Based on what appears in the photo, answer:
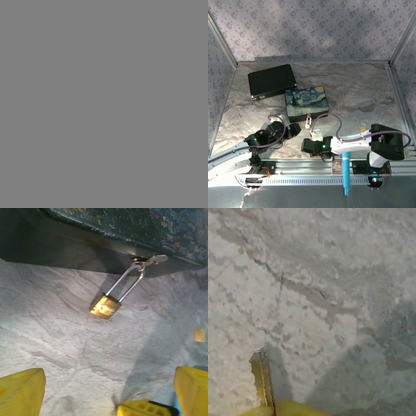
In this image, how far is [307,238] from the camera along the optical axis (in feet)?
0.310

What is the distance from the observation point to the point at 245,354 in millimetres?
98

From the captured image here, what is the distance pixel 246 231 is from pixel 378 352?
4.6cm

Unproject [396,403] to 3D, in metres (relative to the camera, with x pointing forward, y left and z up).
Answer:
(0.099, -0.021, -0.023)

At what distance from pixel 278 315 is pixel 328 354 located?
0.054 ft

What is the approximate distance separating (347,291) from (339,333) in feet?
0.036

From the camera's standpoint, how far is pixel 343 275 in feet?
0.314

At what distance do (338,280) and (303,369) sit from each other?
25 mm

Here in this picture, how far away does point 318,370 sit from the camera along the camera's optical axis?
0.099 m

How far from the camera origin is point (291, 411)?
8.8 centimetres

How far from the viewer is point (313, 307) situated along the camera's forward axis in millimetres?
97

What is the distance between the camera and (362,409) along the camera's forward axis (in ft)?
0.327

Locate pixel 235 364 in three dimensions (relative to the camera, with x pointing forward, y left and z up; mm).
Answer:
(98, 20, -14)

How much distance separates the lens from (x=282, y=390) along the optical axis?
3.91 inches

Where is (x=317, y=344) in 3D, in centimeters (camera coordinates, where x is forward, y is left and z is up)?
(9.8, -0.1, -0.8)

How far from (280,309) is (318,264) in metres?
0.015

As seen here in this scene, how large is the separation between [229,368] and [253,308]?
1.7 cm

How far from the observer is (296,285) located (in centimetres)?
9.6
